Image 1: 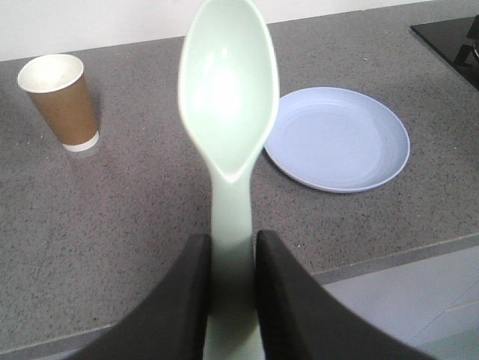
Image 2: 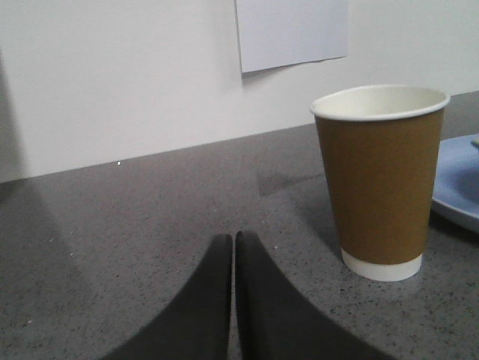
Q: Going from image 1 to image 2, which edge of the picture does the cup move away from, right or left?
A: left
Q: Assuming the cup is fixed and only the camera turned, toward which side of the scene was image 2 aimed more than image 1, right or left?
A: left
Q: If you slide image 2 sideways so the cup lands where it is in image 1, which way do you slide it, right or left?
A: left
